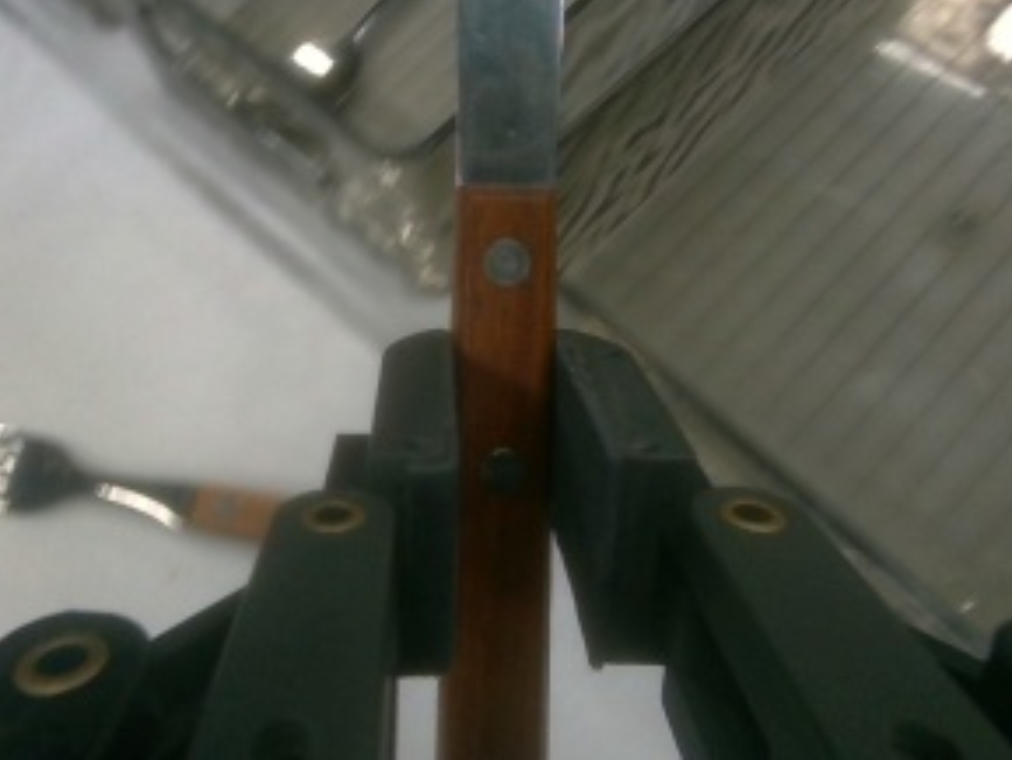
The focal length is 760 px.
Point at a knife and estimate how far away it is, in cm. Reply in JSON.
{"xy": [509, 344], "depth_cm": 8.8}
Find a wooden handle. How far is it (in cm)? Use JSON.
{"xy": [491, 691], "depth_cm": 8.8}
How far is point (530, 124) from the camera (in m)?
0.083
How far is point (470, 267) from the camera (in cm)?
8.6
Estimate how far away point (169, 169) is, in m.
0.274
